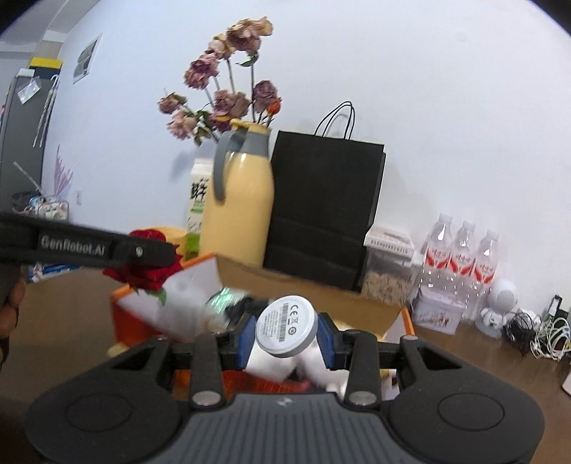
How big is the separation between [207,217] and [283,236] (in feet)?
0.597

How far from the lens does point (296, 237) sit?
58.3cm

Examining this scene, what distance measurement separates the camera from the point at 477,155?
0.469 metres

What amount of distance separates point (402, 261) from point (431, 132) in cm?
32.7

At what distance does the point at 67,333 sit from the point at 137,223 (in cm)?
84.4

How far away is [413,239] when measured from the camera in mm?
581

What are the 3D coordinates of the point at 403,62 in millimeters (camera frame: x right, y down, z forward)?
(295, -490, 484)

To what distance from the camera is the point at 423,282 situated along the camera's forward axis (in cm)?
53.5

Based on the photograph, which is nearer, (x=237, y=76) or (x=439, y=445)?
(x=439, y=445)

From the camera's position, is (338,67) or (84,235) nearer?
(84,235)

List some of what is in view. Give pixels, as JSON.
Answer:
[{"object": "red rose", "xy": [143, 271]}]

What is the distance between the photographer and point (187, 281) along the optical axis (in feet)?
0.973

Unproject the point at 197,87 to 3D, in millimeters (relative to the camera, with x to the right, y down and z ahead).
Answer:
(-225, -431, 547)

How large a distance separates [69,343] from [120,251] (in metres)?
0.248

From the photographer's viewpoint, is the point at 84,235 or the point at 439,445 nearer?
the point at 439,445

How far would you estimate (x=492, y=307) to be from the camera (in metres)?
0.472

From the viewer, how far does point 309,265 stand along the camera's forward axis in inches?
22.69

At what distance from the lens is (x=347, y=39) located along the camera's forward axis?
0.523 metres
